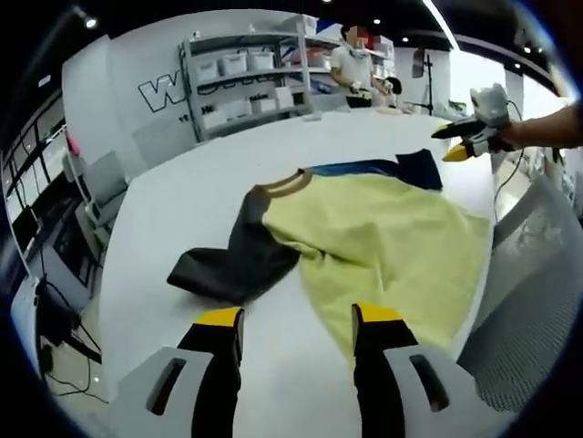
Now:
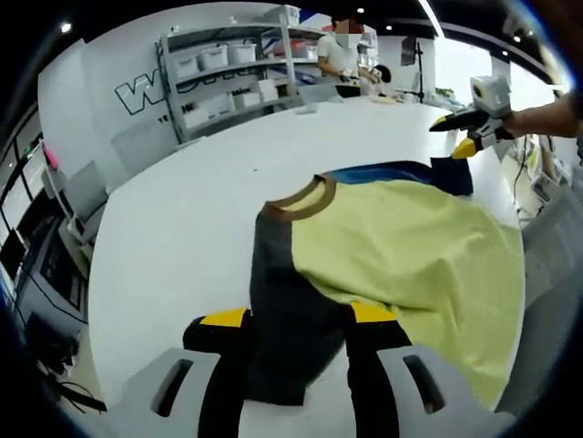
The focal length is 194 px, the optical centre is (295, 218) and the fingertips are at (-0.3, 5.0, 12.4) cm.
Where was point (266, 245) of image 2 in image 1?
[247, 210]
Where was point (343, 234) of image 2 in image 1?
[306, 207]
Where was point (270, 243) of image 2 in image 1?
[250, 209]
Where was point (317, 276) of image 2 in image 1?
[276, 229]
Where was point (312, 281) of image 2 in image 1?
[272, 232]
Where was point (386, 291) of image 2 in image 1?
[323, 242]
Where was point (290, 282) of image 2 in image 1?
[256, 231]
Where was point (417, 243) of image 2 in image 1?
[364, 216]
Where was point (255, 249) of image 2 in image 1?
[240, 212]
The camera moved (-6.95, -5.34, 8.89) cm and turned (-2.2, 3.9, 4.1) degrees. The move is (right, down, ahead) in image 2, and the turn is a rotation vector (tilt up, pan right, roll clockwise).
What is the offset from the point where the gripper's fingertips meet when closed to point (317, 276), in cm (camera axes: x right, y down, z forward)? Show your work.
In image 1: (276, 229)
Lens distortion: small
Corrected for the turn = (276, 229) rotated by (2.2, -3.9, -4.1) degrees = (263, 223)
Parallax in x = 263 − 317 = -54 px
Pixels from centre = 263 − 295 = -32 px
Depth = (focal length × move right − pixels from centre × move ahead) ÷ parallax = (194 × (-6.95) − (-32) × 8.89) ÷ (-54) = (-1348.3 − (-284.48)) ÷ (-54) = -1063.82 ÷ (-54) = 19.7 cm
Right of the camera ≈ 2.4 cm
Down from the camera ≈ 6.1 cm
From the fingertips = (right, down, depth) − fingertips = (2.4, 6.1, 19.7) − (-0.3, 5.0, 12.4) = (2.7, 1.1, 7.3) cm
Between the fingers? no
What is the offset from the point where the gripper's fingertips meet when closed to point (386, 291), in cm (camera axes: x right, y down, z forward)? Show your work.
In image 1: (323, 242)
Lens distortion: too large to triangulate
Depth ≈ 17.0 cm
Right of the camera ≈ 9.2 cm
Down from the camera ≈ 7.3 cm
From the fingertips = (right, down, depth) − fingertips = (9.2, 7.3, 17.0) − (-0.3, 5.0, 12.4) = (9.5, 2.3, 4.6) cm
Between the fingers? no
